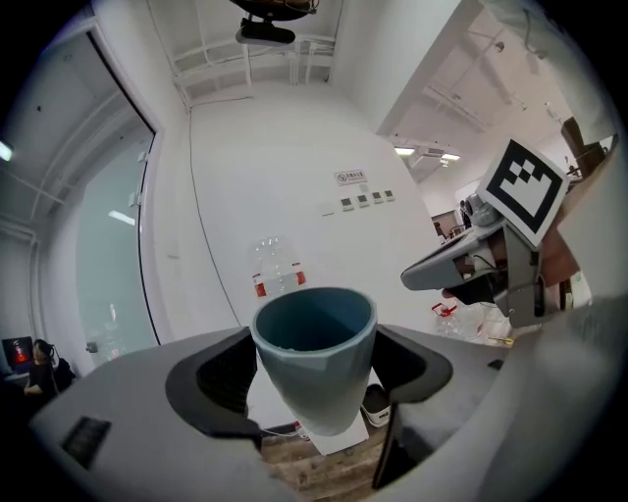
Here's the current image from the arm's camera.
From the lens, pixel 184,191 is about 84 cm away.
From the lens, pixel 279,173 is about 98 cm away.
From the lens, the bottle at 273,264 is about 66 cm away.
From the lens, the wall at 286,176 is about 99 cm away.
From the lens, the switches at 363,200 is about 107 cm away.
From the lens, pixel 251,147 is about 98 cm away.
